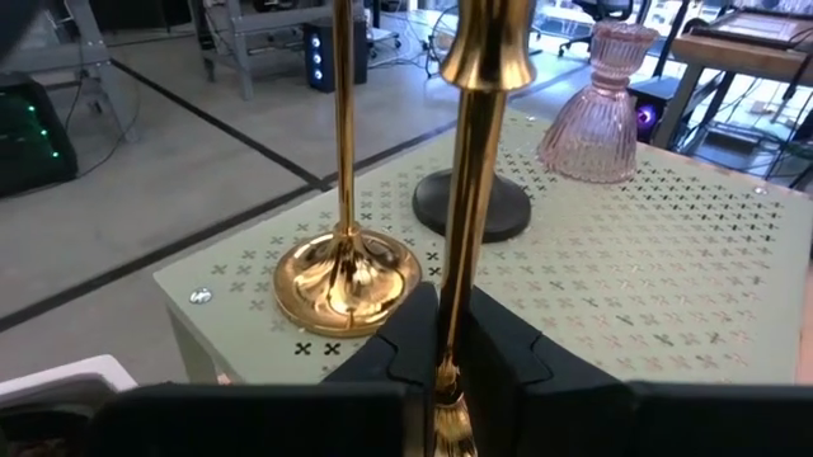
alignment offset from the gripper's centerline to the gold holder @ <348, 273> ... left: 36 mm, down: 22 mm
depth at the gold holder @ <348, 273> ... 178 mm
